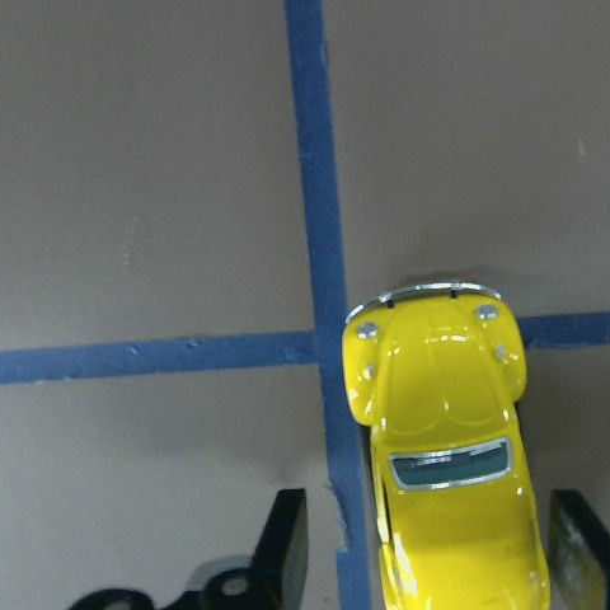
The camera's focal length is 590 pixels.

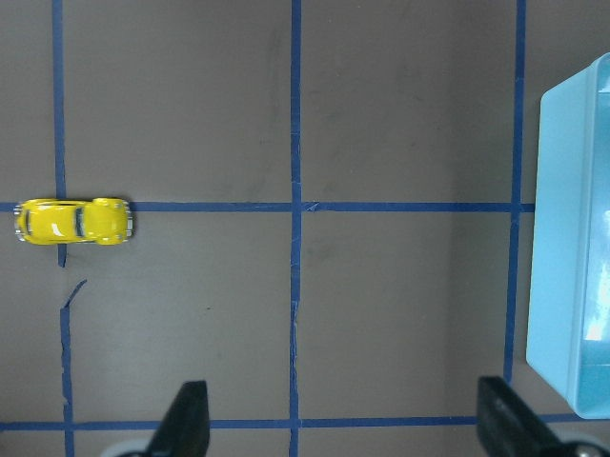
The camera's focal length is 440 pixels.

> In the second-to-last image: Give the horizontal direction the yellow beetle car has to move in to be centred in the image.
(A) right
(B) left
B
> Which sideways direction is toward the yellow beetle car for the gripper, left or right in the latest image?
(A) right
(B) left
B
